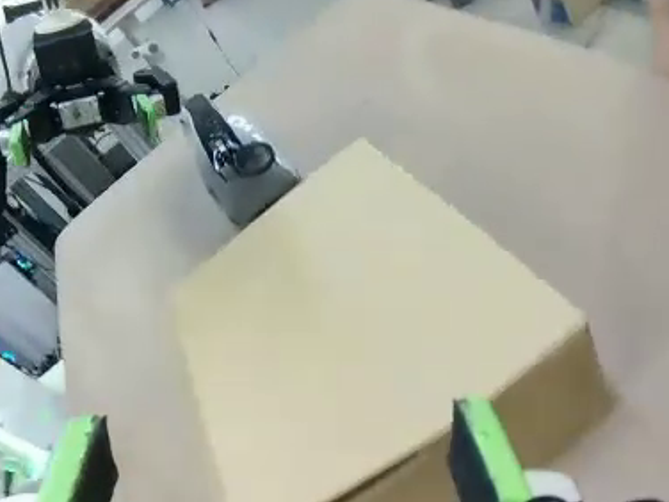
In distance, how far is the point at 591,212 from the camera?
0.416 meters

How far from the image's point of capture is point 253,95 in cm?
83.4

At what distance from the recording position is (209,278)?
438 mm

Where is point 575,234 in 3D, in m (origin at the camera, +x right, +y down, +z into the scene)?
(0.163, -0.011, 0.414)

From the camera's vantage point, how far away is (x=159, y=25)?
4953mm

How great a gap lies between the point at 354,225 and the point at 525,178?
157 millimetres

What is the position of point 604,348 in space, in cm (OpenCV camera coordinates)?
(15.6, 5.6, 34.8)

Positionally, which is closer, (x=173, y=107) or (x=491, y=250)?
(x=491, y=250)

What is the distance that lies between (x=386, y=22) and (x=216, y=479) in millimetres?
586

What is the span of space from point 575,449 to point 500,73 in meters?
0.376

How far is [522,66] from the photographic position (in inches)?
22.39

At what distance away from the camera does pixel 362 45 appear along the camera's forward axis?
0.765 meters

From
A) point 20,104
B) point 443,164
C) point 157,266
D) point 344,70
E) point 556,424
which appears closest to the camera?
point 556,424

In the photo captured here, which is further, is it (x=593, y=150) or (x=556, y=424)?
(x=593, y=150)

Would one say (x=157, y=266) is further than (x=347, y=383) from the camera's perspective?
Yes

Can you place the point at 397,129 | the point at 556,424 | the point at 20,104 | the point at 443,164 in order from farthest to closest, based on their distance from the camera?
the point at 397,129 > the point at 443,164 > the point at 20,104 > the point at 556,424

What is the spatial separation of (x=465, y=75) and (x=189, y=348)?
0.382 meters

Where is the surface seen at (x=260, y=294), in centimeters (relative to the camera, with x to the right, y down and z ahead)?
(-4.6, 2.7, 39.8)

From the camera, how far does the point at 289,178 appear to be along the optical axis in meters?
0.576

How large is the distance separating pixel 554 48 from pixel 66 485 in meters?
0.571

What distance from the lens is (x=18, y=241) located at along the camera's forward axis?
2.109 m

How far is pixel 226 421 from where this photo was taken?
0.332 m

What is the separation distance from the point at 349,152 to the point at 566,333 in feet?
0.768
